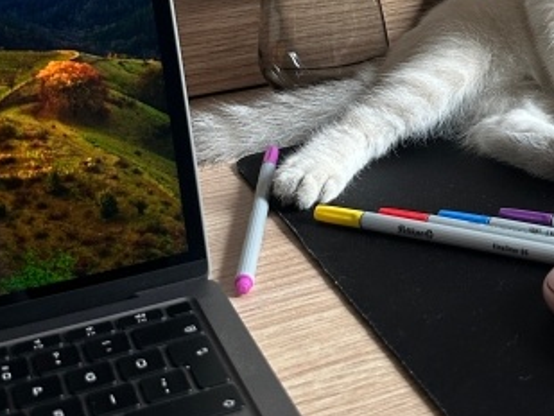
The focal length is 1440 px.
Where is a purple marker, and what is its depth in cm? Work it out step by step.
Pixel: (257, 225)
Edge pixels: (242, 294), (273, 146)
Apparent span = √((273 − 242)² + (294 − 146)²) = 151 px
Physical span ≈ 8.9 cm
Depth = focal length × physical span / apparent span = 1440 × 8.9 / 151 = 84.9 cm
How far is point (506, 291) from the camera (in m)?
0.802
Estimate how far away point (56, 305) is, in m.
0.789
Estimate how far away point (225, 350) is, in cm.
76.4
